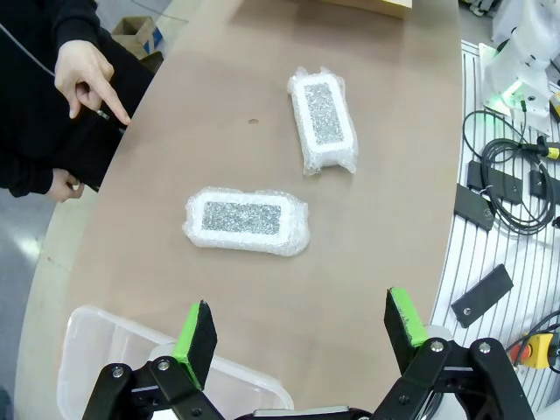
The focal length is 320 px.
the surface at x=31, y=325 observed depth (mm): 1351
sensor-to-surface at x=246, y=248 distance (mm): 431
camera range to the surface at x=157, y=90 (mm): 561
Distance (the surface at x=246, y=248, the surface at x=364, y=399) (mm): 285
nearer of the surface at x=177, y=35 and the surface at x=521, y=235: surface at x=521, y=235
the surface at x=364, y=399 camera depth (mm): 401
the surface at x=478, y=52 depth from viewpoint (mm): 687
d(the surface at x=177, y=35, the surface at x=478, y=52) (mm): 1809
